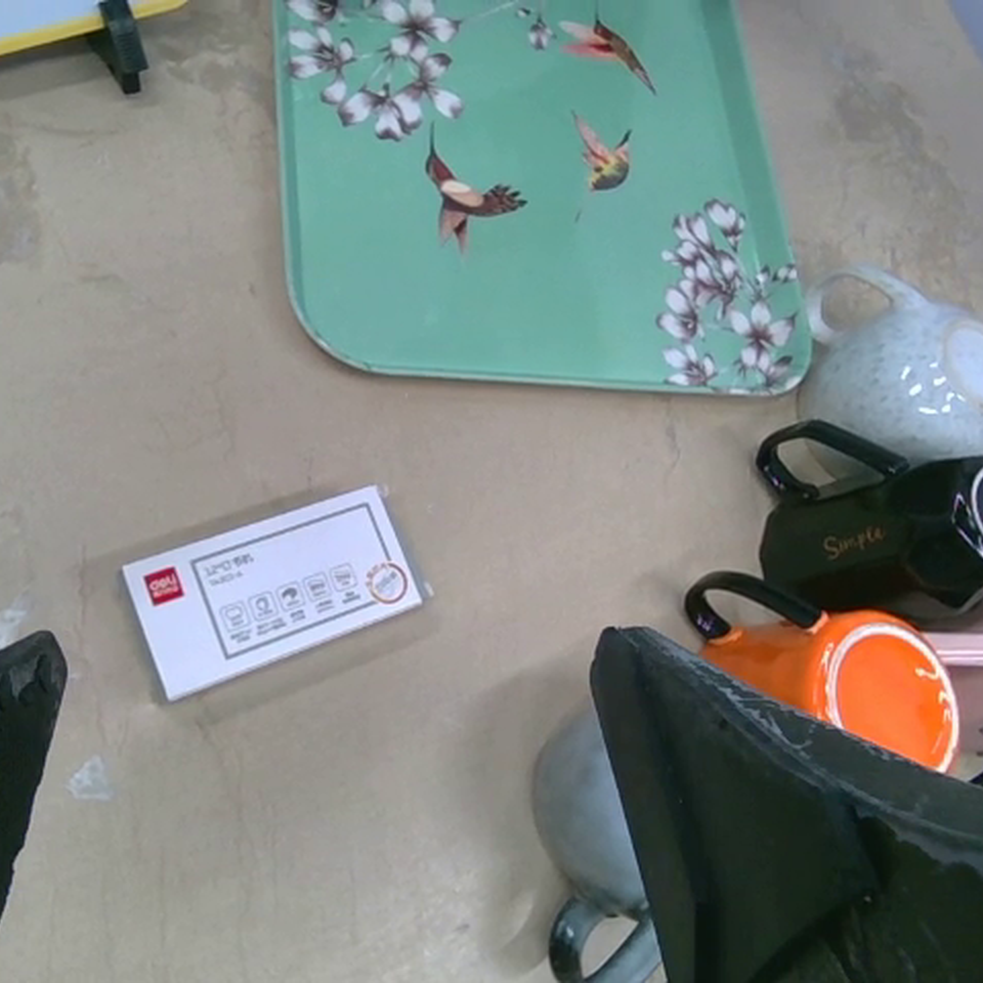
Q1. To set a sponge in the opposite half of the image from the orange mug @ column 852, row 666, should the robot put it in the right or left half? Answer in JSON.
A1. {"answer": "left"}

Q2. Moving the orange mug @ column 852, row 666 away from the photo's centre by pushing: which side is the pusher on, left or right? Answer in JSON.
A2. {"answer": "left"}

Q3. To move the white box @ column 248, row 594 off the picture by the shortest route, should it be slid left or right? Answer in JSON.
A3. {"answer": "left"}

